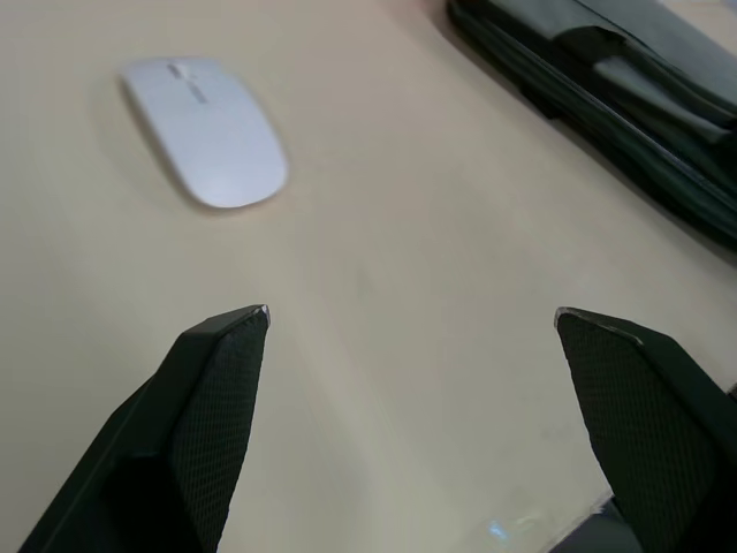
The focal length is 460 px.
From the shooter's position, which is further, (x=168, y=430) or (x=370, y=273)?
(x=370, y=273)

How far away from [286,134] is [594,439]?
0.807ft

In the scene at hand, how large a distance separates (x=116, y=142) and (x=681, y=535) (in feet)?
0.90

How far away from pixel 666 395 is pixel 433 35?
1.305 feet

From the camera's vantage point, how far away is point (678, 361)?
7.0 cm

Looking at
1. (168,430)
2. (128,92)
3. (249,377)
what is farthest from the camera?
(128,92)

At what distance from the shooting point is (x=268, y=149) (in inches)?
10.27

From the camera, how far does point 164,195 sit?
0.752 ft

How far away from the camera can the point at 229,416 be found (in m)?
0.08

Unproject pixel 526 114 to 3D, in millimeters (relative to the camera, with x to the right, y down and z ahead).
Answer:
(130, -127, 368)

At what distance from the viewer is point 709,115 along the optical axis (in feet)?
1.17

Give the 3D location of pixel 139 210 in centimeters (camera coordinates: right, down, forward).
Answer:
(-11.0, -3.0, 22.1)

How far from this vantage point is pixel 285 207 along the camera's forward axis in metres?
0.25

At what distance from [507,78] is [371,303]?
260mm

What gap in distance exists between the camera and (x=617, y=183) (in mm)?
350

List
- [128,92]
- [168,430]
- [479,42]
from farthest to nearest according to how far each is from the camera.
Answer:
[479,42]
[128,92]
[168,430]

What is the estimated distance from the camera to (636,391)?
7.2 cm

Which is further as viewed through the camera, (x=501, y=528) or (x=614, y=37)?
(x=614, y=37)

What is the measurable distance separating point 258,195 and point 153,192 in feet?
0.17

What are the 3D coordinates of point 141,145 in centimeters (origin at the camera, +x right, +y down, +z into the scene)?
(-12.1, -6.8, 24.4)

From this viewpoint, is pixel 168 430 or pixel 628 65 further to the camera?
pixel 628 65

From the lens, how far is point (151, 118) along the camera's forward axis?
0.820 ft

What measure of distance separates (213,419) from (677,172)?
37.4 cm
